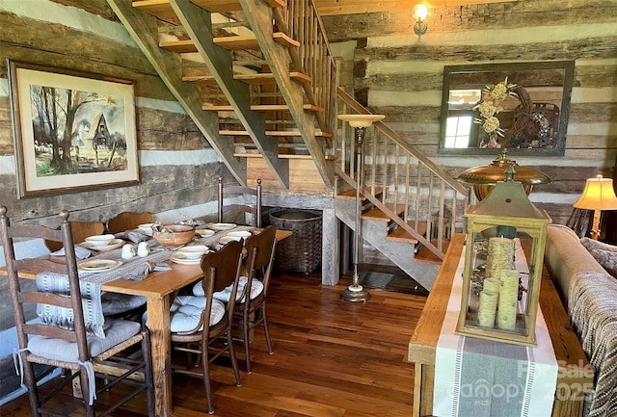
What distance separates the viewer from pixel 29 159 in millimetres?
2562

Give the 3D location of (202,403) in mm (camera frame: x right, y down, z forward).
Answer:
(-590, 1089, 2504)

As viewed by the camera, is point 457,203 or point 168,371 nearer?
point 168,371

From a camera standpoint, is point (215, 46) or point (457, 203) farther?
point (457, 203)

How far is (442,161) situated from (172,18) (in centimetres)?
306

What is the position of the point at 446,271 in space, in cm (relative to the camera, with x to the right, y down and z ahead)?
(64, 29, 207)

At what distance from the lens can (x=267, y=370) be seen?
286cm

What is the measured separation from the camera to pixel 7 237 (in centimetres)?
196

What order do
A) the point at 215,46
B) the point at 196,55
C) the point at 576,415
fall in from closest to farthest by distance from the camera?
the point at 576,415 → the point at 215,46 → the point at 196,55

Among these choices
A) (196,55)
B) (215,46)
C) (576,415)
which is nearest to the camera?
(576,415)

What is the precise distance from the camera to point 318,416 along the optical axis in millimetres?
2395

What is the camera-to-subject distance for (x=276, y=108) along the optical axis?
3.61 m

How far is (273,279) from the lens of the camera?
4688 mm

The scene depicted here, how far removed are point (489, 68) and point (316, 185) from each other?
2147mm

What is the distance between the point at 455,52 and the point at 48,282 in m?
4.29

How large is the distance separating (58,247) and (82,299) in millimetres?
832

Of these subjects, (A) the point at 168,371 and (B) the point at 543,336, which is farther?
(A) the point at 168,371

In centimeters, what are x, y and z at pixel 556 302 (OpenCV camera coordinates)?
(95, 36, 171)

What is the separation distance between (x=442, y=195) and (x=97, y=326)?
291cm

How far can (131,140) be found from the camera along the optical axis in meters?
3.32

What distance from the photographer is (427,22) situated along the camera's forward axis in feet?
15.6

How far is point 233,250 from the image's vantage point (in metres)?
2.35

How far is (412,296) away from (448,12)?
296cm
